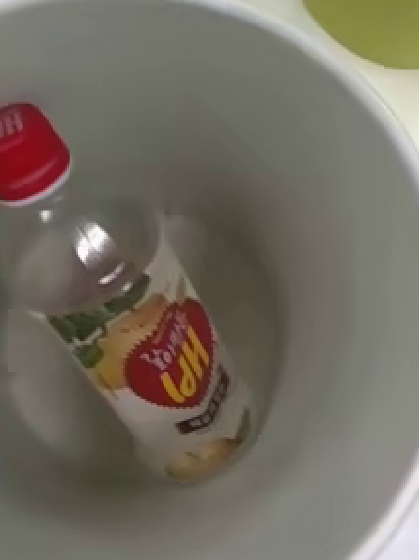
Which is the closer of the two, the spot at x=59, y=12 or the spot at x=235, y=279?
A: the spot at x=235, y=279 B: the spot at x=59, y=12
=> B: the spot at x=59, y=12
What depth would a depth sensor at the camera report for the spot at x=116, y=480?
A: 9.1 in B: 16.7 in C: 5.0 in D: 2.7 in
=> B: 16.7 in
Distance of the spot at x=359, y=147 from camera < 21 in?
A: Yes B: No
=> A: Yes
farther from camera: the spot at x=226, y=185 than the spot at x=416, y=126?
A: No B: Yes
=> A: No
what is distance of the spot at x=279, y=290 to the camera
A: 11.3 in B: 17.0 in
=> B: 17.0 in
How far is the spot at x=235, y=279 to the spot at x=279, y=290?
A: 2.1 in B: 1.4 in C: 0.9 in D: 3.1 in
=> B: 1.4 in
